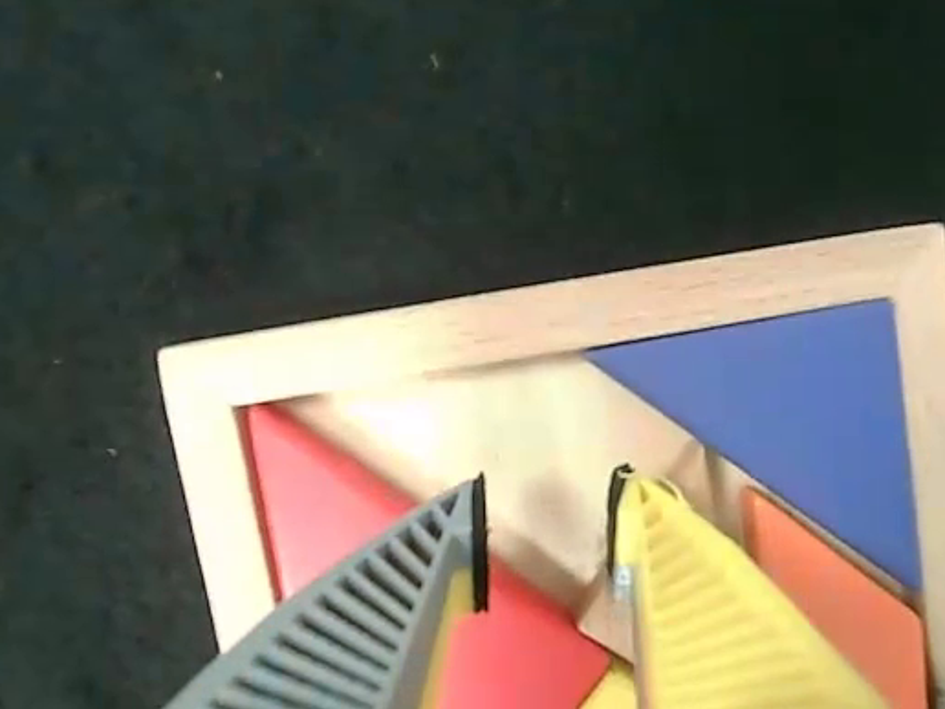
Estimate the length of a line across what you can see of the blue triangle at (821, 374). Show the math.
Physical size ≈ 3.4 cm
Edges: (750, 475), (876, 299)
Size in the image = sqrt((876 - 750)^2 + (475 - 299)^2) = 216 px
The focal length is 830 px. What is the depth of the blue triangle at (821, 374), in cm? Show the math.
Depth = focal length * physical size / size in the image = 830 * 3.4 / 216 = 13.1 cm
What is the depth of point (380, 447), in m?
0.135
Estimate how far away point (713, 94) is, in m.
0.128
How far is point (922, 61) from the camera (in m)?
0.129
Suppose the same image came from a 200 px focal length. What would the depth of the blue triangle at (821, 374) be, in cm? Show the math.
Depth = focal length * physical size / size in the image = 200 * 3.4 / 216 = 3.1 cm
